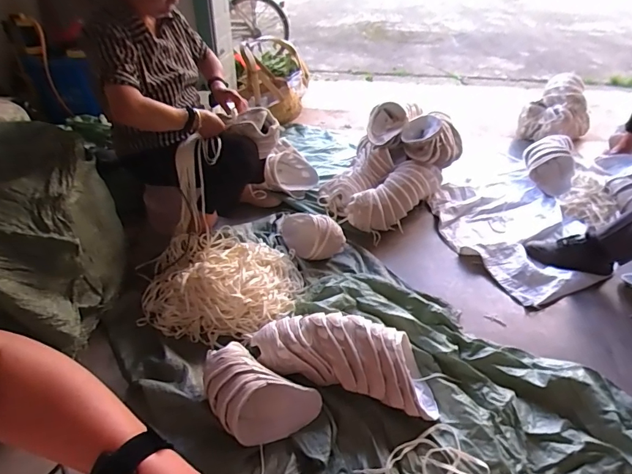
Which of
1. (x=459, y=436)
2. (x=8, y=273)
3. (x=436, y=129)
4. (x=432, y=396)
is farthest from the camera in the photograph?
(x=436, y=129)

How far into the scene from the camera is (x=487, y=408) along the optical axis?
102.9 cm

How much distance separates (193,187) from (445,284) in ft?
2.92

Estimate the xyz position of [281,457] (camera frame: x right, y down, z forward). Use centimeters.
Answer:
(-7.7, 48.5, 92.8)

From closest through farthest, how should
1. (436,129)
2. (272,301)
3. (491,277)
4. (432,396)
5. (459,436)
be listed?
(459,436) → (432,396) → (272,301) → (491,277) → (436,129)

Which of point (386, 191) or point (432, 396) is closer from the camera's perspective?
point (432, 396)

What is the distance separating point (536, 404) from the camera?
1.05 meters

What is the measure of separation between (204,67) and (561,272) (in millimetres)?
1392

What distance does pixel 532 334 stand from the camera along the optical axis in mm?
1281

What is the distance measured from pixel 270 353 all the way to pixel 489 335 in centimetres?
67.7

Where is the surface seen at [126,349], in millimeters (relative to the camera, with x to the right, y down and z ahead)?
(-495, 294, 1097)

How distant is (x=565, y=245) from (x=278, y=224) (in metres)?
1.02

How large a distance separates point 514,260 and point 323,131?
119.4 cm

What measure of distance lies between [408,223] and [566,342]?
2.219 feet

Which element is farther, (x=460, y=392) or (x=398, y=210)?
(x=398, y=210)

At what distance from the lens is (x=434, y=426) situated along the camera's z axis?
0.99 metres

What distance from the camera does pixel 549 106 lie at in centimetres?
214.4

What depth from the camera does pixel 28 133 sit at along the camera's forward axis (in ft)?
3.42

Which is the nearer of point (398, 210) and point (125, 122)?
point (125, 122)

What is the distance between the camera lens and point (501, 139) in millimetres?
2319

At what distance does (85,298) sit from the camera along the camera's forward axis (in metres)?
1.04

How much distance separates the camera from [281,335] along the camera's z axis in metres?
1.05

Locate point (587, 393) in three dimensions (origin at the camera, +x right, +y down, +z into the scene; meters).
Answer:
(0.661, 0.382, 1.029)
